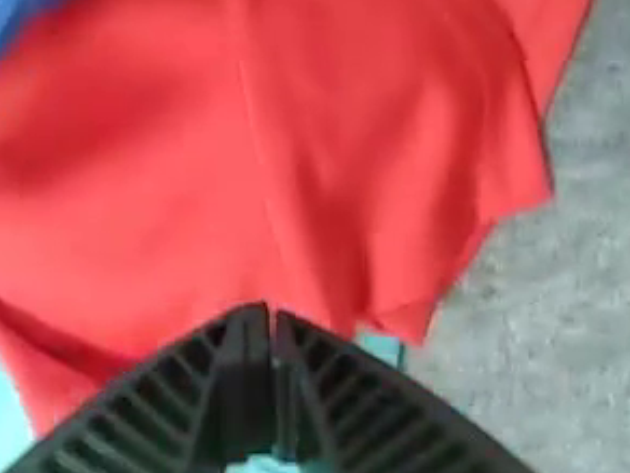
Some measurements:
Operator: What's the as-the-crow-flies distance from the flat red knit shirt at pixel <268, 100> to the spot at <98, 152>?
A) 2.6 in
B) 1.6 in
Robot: B
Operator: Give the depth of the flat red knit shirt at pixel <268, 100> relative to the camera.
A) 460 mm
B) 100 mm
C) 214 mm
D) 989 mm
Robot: C
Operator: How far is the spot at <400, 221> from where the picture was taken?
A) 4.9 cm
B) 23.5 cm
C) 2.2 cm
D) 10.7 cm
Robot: B
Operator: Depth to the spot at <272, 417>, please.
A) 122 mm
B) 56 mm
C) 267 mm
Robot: A
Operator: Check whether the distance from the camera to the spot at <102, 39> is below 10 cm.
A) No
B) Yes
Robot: A
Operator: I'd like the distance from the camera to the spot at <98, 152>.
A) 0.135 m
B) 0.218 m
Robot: B
